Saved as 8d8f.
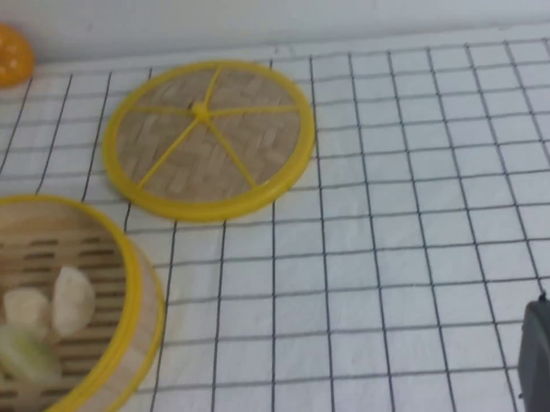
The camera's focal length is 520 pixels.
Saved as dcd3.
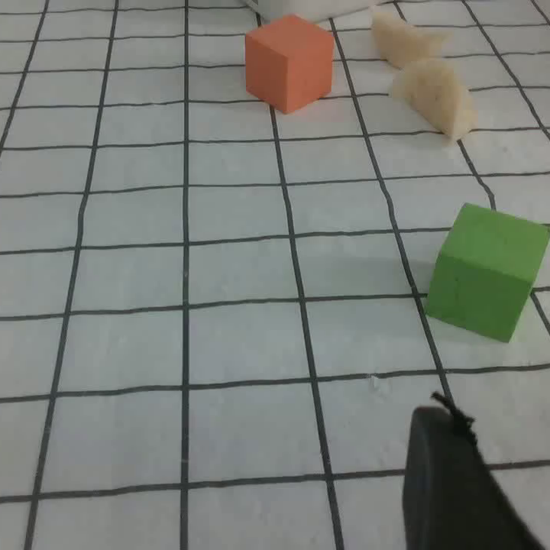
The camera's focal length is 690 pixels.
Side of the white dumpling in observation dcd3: right.
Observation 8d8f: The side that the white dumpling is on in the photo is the left.
